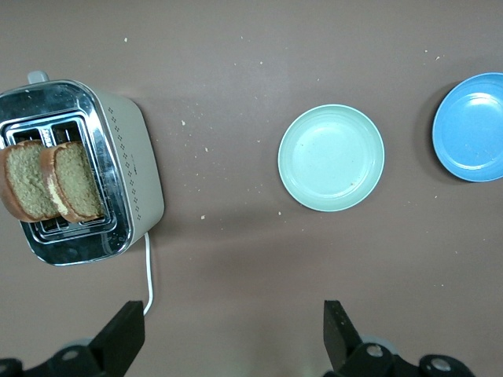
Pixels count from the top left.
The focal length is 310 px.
Were the toaster dragged directly toward the gripper, would it drift left or right in this view? right
If a crop mistakenly cut the toaster out of the photo, which half was removed, right or left? left
